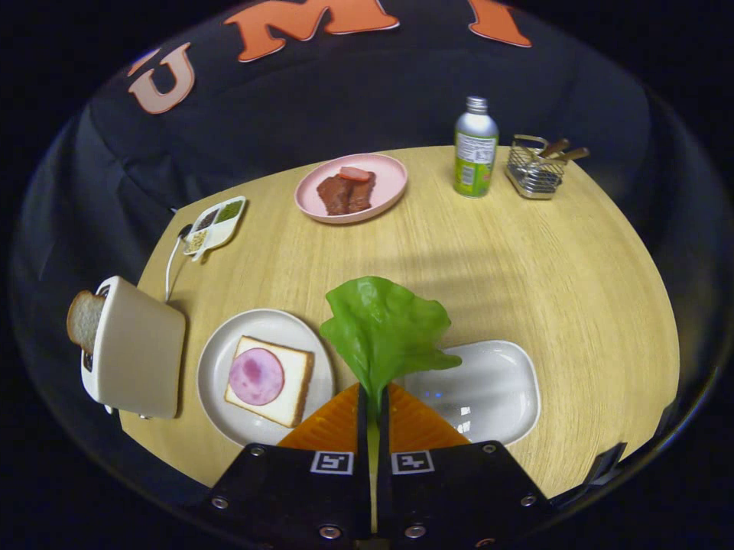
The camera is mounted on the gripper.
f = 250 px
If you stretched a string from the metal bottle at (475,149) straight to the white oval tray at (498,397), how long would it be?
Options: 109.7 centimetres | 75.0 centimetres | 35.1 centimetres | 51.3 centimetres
35.1 centimetres

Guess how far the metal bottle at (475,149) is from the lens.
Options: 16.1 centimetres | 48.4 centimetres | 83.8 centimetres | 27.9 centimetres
27.9 centimetres

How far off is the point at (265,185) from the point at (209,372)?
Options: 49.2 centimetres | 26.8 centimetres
49.2 centimetres

